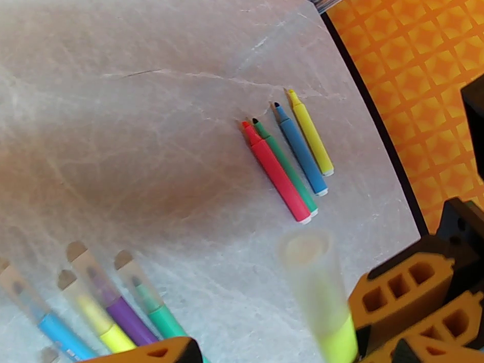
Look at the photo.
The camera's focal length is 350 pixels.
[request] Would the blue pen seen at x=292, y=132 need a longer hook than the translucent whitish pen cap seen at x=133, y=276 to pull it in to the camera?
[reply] Yes
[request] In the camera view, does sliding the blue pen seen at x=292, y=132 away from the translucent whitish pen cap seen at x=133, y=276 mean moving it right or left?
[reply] Right
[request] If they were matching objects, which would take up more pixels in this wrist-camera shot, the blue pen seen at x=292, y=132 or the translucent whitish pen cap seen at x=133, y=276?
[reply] The translucent whitish pen cap
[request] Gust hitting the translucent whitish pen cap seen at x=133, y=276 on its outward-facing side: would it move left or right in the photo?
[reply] Right
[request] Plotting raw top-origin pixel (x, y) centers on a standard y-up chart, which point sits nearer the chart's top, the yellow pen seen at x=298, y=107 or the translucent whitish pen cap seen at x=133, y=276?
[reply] The translucent whitish pen cap
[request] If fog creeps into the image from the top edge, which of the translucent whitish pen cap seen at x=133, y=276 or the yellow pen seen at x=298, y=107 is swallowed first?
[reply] The yellow pen
